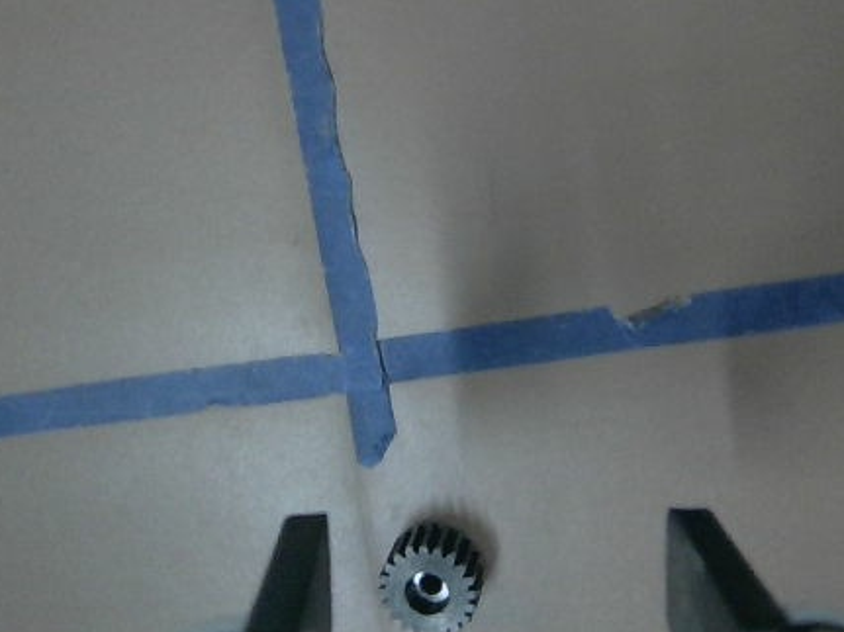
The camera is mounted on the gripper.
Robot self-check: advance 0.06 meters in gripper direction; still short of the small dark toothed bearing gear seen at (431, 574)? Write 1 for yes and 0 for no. 0
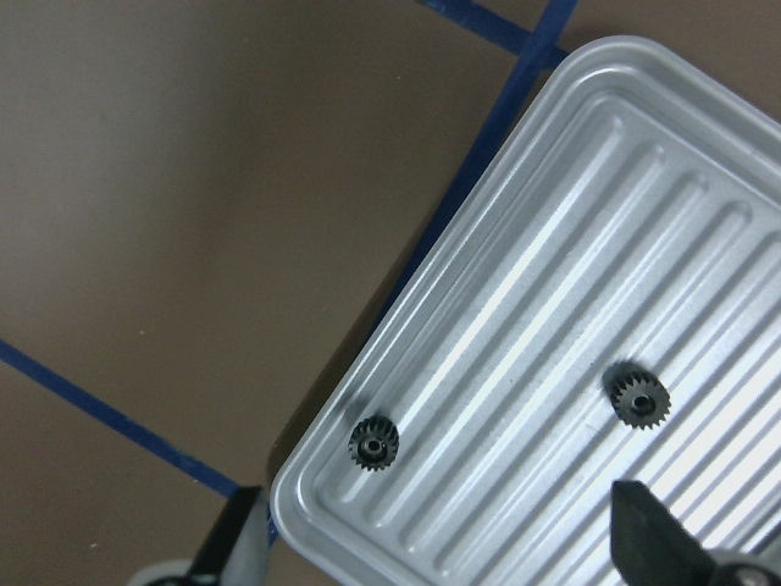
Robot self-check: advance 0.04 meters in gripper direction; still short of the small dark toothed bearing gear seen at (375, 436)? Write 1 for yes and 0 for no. 1
